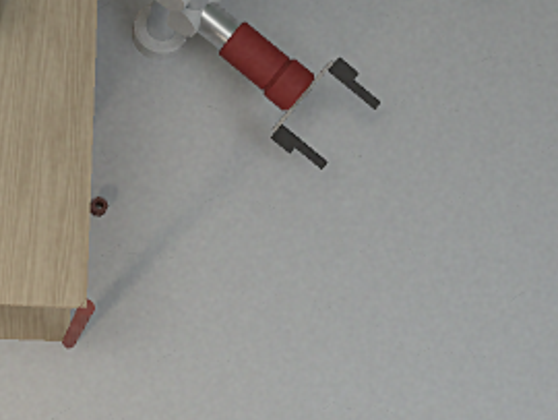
Find the distance between pixel (389, 410) and the camera. Give it in cm.
149
Give me the depth of pixel (75, 282). Give it in cm.
113
With pixel (79, 65) as zero, what's the depth of pixel (534, 222) in cm?
42
Checking: how far is pixel (556, 392) from my camera right now in cm?
156
Looking at this photo, what's the depth of pixel (480, 222) in cm?
159
How far back from the lens is pixel (232, 307) in cm?
147
